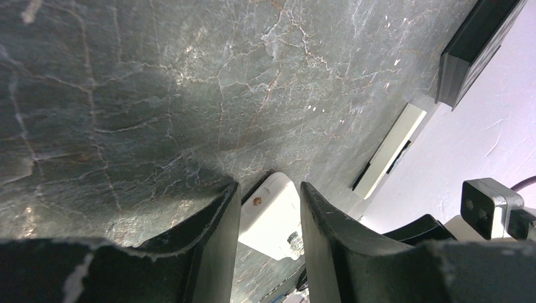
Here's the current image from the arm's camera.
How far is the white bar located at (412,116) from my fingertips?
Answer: 0.299 m
